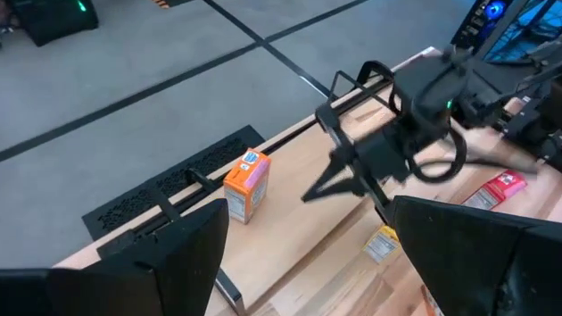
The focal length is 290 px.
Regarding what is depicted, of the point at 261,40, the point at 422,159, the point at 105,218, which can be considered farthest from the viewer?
the point at 261,40

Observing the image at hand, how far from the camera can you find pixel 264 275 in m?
0.451

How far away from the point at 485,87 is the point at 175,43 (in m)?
2.254

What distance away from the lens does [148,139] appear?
1660 millimetres

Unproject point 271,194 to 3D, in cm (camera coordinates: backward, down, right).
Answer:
(-53.6, 6.7, -1.7)

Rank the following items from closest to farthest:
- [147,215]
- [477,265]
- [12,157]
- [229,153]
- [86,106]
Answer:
[477,265]
[147,215]
[229,153]
[12,157]
[86,106]

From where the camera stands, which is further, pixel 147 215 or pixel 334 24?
pixel 334 24

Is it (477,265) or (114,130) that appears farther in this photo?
(114,130)

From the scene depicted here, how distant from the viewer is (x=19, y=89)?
1.782 m

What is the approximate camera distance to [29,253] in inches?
49.44

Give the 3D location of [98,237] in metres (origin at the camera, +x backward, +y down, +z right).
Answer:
(-0.753, 0.210, -0.479)

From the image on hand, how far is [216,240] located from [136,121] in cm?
185.5

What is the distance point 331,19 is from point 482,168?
2291 mm

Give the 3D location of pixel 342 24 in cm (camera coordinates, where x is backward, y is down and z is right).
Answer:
(-255.6, -118.1, 55.0)

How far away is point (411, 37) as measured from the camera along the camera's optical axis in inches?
99.87

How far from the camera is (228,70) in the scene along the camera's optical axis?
81.32 inches

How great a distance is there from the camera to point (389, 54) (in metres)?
2.355

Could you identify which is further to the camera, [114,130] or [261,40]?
[261,40]

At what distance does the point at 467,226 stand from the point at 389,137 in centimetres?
28.4

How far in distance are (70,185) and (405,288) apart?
1.607 meters

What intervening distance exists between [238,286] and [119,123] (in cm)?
160.0

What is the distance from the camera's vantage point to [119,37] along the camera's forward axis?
214.8 cm

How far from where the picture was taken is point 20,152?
5.039 feet
